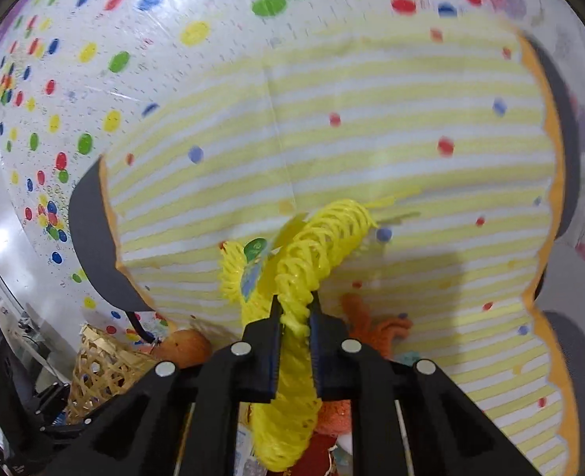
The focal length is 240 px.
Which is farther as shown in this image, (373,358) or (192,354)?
(192,354)

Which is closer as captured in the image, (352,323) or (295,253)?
(295,253)

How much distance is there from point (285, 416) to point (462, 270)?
21.9cm

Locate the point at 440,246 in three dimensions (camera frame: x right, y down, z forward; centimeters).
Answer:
(14.0, 0.7, 20.1)

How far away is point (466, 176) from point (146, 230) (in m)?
0.345

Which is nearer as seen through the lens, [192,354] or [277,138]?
[277,138]

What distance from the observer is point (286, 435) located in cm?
8.7

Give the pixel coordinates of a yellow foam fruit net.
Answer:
(292, 371)

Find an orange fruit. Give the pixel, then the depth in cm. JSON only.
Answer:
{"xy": [182, 344], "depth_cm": 30.4}

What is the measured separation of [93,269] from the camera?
34.7 centimetres

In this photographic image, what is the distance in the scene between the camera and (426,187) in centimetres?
18.3

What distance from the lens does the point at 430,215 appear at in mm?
192

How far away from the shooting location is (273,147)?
0.197 m

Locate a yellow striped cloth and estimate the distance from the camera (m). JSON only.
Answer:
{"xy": [333, 155], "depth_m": 0.193}

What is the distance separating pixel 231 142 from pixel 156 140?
9.9 cm

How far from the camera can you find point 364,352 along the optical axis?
0.227 feet

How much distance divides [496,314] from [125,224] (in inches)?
19.87

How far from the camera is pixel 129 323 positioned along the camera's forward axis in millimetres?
623

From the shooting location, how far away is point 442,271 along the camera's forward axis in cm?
21.2

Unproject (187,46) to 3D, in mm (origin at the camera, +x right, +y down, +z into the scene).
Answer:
(-164, -302, 267)
